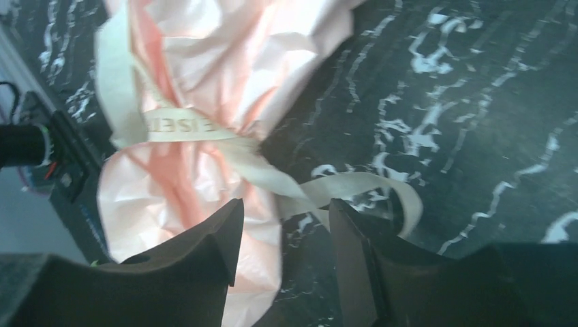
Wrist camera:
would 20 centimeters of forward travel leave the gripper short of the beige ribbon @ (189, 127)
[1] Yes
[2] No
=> 2
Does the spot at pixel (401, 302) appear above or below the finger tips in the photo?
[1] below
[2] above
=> 1
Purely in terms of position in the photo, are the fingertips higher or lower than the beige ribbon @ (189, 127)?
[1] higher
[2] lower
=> 2
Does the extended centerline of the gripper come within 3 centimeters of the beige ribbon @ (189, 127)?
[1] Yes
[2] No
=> 2
